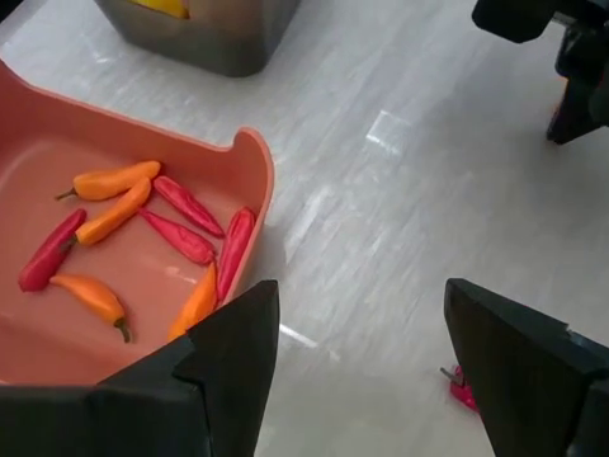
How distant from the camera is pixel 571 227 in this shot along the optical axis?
0.270 metres

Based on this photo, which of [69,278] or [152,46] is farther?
[152,46]

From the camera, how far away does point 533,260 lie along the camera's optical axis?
263 mm

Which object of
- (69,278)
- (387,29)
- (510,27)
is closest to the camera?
(510,27)

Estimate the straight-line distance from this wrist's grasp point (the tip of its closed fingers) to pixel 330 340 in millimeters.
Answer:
146

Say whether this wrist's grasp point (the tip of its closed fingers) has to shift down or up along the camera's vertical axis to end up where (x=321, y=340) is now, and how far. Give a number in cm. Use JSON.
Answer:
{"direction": "down", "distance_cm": 4.7}

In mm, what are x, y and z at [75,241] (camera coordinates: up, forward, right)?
(-8, 260, -142)

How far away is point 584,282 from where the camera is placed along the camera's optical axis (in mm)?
258

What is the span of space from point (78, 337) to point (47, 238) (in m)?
0.065

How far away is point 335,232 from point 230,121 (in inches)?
4.37

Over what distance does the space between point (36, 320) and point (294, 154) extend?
0.189 m

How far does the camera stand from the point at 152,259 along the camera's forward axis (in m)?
0.259

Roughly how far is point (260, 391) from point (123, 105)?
0.895 ft

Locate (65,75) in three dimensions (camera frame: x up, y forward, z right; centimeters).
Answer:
(11.2, 30.8, -17.5)

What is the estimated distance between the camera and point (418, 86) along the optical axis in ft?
1.006

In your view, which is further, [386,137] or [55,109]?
[386,137]

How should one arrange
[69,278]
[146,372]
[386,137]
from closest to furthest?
[146,372] → [69,278] → [386,137]

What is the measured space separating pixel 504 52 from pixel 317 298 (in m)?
0.244

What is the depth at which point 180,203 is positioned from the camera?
10.30 inches

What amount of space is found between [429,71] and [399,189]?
104mm

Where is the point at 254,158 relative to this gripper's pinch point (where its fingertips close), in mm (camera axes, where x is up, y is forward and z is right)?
(56, 103, -40)

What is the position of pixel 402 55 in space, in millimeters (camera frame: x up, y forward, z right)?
(134, 316, 76)

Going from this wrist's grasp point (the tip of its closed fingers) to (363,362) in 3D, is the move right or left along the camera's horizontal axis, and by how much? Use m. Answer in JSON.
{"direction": "right", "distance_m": 0.020}

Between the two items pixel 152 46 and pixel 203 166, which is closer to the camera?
pixel 203 166

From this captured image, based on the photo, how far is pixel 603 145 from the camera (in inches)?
11.44

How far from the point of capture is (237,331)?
2.96 inches

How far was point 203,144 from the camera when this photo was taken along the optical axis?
0.760 feet
